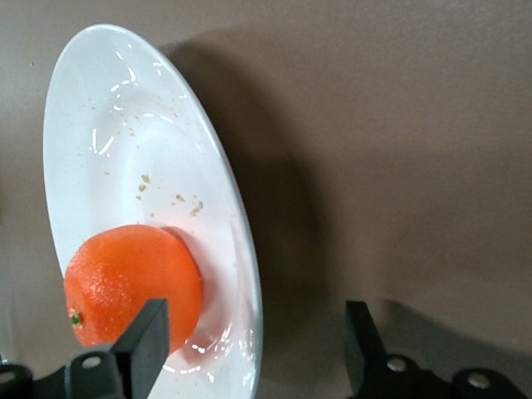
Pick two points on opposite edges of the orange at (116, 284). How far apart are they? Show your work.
Real size ~ 7.1 cm
Edge pixels: (64, 280), (202, 293)
Size in pixels = sqrt((202 - 64)**2 + (293 - 280)**2) = 139 px
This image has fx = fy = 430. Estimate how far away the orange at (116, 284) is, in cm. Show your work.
Depth = focal length * real size / size in pixels = 430 * 7.1 / 139 = 22.0 cm
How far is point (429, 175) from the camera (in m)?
0.140
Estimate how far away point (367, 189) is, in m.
0.158
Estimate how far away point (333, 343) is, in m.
0.181
